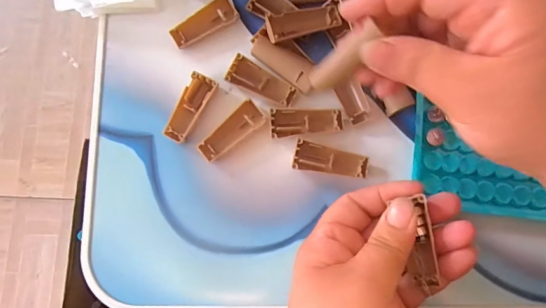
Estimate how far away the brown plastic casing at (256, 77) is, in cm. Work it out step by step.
Endpoints: (230, 64), (291, 102)
Physical size ≈ 4.9 cm
Apparent size = √((291 - 230)² + (102 - 64)²) = 72 px
Focal length ≈ 400 px
Depth = focal length · physical size / apparent size = 400 · 4.9 / 72 = 27.2 cm
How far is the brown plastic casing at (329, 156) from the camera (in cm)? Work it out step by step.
Endpoints: (294, 152), (367, 171)
Physical size ≈ 5.0 cm
Apparent size = √((367 - 294)² + (171 - 152)²) = 75 px
Depth = focal length · physical size / apparent size = 400 · 5.0 / 75 = 26.7 cm
